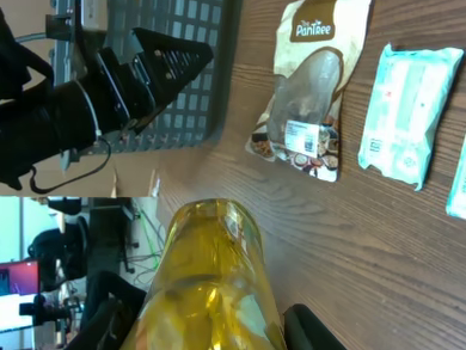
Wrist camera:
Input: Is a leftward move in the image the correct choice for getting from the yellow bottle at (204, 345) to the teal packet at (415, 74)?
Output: no
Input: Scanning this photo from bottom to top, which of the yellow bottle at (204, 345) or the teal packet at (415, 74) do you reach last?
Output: the teal packet
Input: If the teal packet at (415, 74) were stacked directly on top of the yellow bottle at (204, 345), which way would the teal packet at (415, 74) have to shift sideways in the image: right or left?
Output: left
